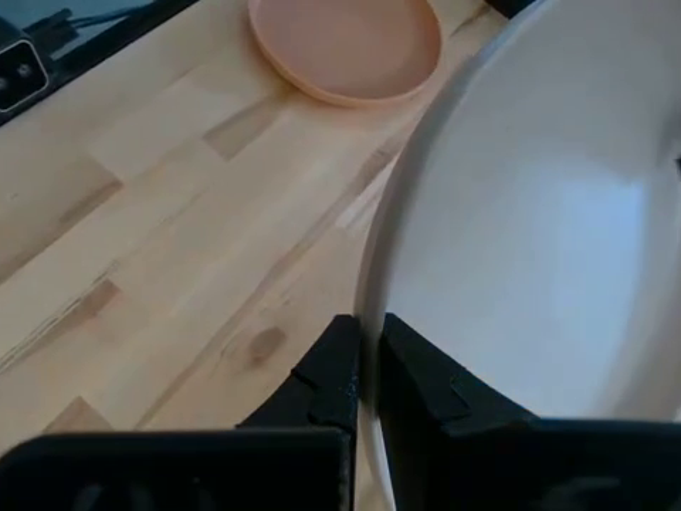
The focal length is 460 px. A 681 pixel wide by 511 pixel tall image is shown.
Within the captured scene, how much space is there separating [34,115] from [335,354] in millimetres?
362

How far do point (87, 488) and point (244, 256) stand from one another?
0.310 m

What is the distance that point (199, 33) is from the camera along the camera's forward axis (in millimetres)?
400

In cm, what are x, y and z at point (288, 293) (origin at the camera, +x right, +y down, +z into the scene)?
(-3.8, 2.8, 34.0)

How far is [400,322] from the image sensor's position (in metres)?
0.100

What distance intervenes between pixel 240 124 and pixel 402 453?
0.346m

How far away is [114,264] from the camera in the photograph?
31.3cm

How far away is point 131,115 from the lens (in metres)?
0.355

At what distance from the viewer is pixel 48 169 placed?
1.060 ft

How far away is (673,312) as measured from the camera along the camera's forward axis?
0.653 feet

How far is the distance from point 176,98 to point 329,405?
366 millimetres

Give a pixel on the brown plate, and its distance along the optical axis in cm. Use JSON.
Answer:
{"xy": [345, 47], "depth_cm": 43.8}

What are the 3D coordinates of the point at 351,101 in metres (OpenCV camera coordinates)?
(0.009, -0.135, 0.405)

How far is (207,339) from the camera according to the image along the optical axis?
31.3 cm

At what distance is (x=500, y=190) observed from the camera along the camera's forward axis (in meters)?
0.139

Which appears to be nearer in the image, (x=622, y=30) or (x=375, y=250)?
(x=375, y=250)

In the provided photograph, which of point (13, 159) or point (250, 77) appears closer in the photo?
point (13, 159)

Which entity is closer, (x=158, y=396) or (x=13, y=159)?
(x=158, y=396)
